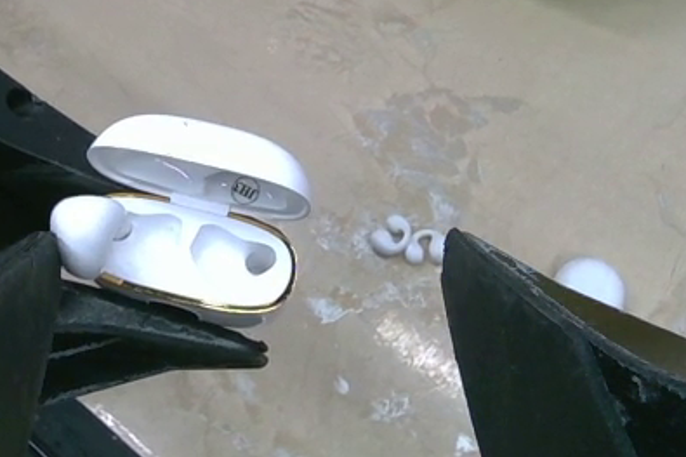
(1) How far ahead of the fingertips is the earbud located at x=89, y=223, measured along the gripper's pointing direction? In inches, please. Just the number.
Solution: 0.2
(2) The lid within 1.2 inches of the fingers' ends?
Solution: Yes
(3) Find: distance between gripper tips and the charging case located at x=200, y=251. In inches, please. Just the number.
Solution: 0.7
